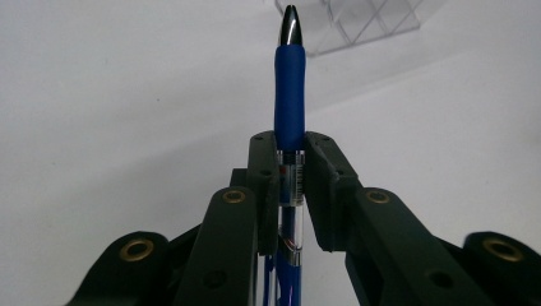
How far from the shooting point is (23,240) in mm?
132

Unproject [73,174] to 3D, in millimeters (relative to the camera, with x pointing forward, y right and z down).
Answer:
(146, -104, 11)

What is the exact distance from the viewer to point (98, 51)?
0.170 metres

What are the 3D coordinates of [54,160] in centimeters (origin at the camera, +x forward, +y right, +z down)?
(14.6, -11.5, 0.4)

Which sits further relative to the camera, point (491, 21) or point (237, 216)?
point (491, 21)

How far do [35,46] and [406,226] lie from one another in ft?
0.696

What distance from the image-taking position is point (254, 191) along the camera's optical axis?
7.7 centimetres

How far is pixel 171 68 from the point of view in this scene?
178 millimetres

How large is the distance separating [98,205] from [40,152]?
43mm

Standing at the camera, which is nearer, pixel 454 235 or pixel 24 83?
pixel 24 83

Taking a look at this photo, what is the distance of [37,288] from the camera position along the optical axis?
0.128 meters

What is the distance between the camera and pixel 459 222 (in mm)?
192

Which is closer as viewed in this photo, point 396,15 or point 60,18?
point 60,18

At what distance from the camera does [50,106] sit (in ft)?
0.504

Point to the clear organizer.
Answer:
[357,21]

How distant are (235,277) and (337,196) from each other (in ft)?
0.128

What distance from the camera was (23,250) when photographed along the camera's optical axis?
131mm

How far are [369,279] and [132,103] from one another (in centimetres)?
15.7
